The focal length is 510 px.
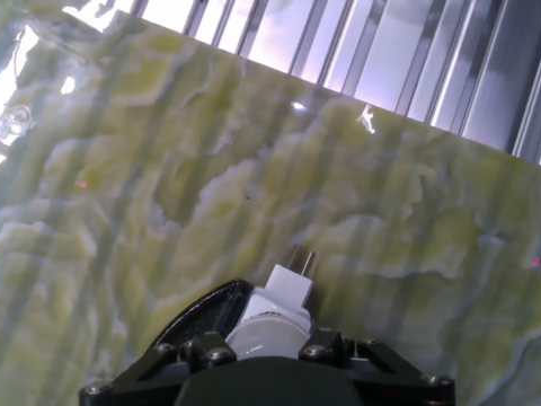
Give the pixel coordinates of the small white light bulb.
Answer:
[265,334]

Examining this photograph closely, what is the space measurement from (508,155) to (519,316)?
4.32 inches

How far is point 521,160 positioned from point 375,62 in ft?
0.400

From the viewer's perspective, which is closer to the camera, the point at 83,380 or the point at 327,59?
the point at 83,380

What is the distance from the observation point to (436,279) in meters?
0.344

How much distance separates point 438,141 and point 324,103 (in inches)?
3.32

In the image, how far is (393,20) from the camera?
14.33 inches

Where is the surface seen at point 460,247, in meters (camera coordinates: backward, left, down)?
(-0.346, -0.129, 0.030)

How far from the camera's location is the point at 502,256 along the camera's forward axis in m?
0.346

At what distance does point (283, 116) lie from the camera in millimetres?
354

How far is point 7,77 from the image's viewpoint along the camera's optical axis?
35.5cm

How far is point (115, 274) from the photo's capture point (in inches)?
13.49

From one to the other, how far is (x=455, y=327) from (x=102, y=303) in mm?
236

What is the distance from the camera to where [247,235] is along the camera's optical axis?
346 mm

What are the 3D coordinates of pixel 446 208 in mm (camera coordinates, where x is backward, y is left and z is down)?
(-349, -121, 3)

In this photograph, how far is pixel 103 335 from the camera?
1.111 ft
